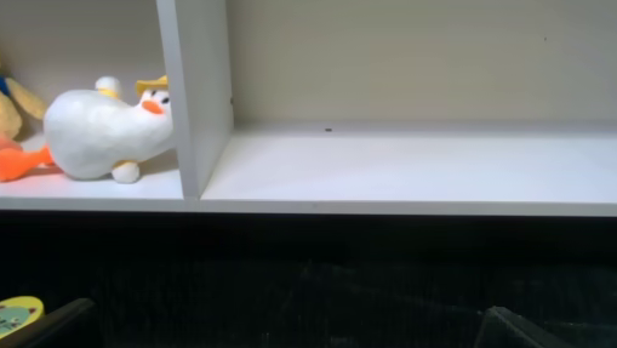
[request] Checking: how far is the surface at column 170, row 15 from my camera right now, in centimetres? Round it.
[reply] Its depth is about 26 centimetres.
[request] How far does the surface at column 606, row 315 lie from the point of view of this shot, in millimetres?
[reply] Around 313 millimetres.
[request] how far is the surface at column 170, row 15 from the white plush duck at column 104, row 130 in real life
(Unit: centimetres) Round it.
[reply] About 12 centimetres, straight-line.
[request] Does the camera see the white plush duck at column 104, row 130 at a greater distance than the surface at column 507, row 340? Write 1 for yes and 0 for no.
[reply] 1
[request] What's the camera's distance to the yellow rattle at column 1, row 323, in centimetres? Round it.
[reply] Estimated at 28 centimetres.
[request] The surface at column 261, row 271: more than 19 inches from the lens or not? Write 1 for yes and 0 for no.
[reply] 0
